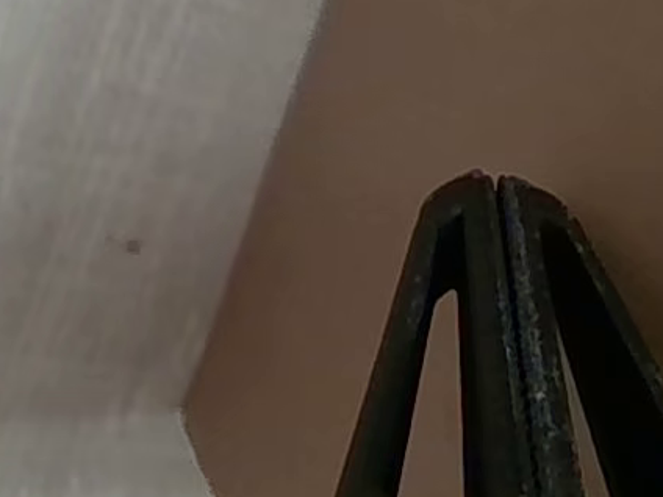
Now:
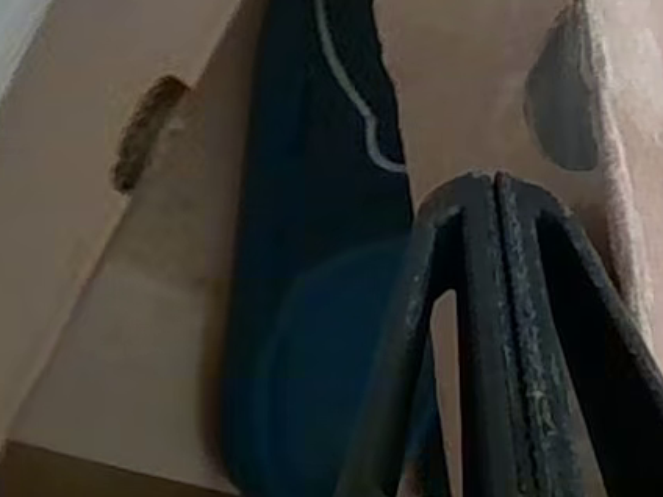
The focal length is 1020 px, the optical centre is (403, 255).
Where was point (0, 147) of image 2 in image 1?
out of view
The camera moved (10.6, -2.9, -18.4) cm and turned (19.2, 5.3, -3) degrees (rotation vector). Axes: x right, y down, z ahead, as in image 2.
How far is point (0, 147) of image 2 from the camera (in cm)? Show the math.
In image 1: out of view, so can't triangulate
Depth by eye ~ 32.0 cm
